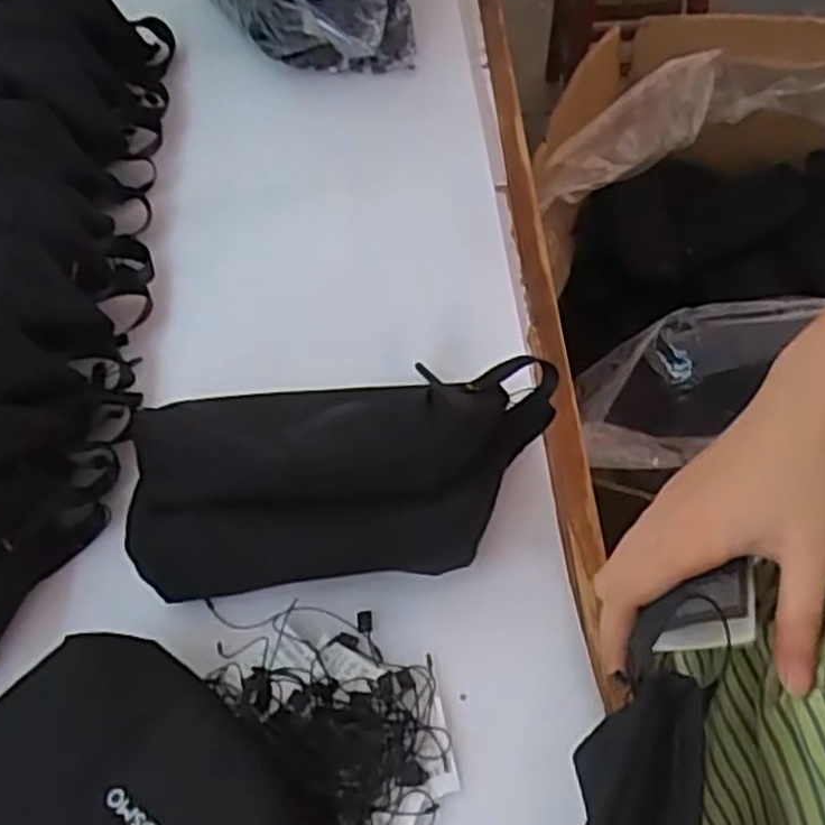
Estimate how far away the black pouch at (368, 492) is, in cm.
41.5
